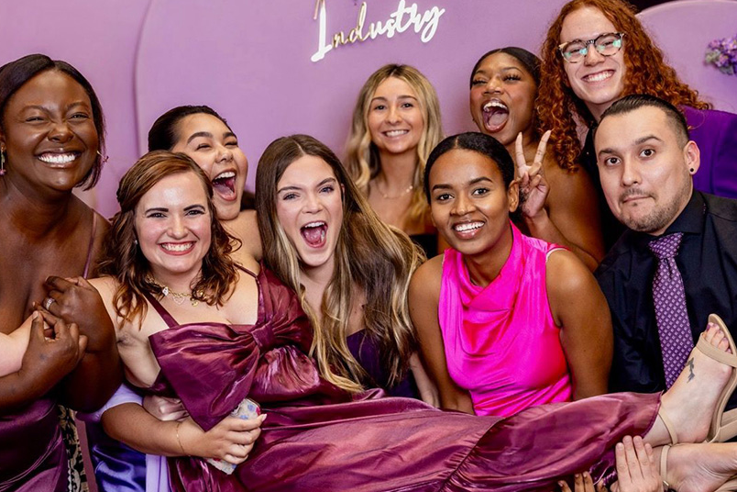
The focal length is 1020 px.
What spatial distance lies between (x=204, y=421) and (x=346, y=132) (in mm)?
1602

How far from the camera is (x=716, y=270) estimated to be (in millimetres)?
2694

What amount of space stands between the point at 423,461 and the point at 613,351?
25.5 inches

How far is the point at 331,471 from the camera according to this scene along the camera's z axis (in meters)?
2.67

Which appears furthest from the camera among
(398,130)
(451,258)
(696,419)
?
(398,130)

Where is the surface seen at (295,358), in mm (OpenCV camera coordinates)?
(-206, 316, 2879)

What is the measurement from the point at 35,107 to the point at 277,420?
1056 mm

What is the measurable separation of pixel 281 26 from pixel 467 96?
76 cm

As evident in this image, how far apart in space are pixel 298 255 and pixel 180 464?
0.73 meters

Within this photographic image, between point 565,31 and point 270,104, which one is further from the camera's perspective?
point 270,104

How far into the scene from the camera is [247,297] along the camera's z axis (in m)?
2.94

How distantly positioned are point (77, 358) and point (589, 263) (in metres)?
1.58

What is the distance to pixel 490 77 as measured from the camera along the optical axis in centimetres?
359

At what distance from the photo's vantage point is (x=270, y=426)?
281 cm

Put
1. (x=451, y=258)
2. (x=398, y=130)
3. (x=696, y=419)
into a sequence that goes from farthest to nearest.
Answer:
(x=398, y=130)
(x=451, y=258)
(x=696, y=419)

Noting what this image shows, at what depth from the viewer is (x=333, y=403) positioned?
2.87m

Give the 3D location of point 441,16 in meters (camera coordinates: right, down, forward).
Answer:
(0.27, -0.86, 3.85)

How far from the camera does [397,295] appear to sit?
10.2 ft

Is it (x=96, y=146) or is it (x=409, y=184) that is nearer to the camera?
(x=96, y=146)

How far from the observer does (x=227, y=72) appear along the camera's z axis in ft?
13.0

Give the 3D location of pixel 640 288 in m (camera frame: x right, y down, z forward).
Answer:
(0.74, 0.12, 2.83)

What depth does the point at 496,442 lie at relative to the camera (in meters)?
2.57

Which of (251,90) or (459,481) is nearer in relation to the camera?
(459,481)
